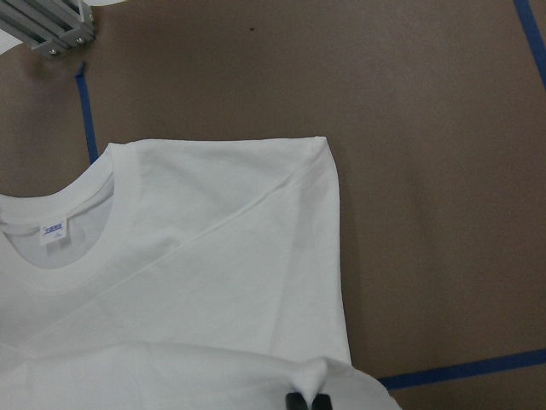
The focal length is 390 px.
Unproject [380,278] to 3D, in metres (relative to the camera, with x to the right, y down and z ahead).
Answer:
(0.084, 0.059, 0.310)

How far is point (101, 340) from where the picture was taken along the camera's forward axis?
0.359m

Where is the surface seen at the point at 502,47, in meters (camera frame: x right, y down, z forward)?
(0.179, -0.123, 0.309)

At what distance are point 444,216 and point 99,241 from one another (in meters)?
0.304

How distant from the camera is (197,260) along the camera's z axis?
346 mm

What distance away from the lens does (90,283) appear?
1.209ft

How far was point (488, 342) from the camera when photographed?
11.35 inches

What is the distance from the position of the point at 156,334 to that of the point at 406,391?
211 millimetres

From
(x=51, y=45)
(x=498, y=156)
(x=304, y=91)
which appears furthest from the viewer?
(x=51, y=45)

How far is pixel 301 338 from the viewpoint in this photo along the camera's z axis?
314 millimetres

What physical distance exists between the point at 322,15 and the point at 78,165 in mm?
271

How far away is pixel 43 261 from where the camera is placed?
38.4 cm

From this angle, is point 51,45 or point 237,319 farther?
point 51,45

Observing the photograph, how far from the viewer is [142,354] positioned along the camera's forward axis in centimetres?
21.8

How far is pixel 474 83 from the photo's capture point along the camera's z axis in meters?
0.310

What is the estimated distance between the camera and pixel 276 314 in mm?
322

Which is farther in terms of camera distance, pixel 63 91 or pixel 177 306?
pixel 63 91

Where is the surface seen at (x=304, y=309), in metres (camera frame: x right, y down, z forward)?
(0.025, 0.085, 0.316)

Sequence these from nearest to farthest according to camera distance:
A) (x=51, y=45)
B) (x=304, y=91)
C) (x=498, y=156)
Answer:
(x=498, y=156)
(x=304, y=91)
(x=51, y=45)

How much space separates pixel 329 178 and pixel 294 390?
191 millimetres

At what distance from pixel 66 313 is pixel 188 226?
0.478 ft

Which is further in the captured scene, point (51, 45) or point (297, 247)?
point (51, 45)

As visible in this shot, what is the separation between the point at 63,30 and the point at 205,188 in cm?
20.6
